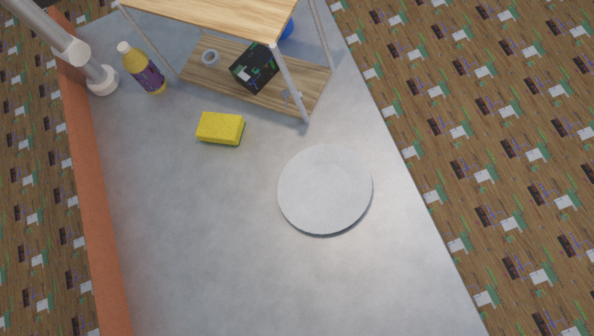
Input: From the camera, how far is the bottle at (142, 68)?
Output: 1.39m
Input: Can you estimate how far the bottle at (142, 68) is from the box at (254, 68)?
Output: 0.30m
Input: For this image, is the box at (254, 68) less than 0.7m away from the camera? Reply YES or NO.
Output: NO
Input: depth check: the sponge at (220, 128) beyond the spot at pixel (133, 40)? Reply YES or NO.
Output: NO
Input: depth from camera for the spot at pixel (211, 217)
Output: 1.31m
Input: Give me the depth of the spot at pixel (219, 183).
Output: 1.34m
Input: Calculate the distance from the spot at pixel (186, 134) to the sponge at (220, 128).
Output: 0.12m
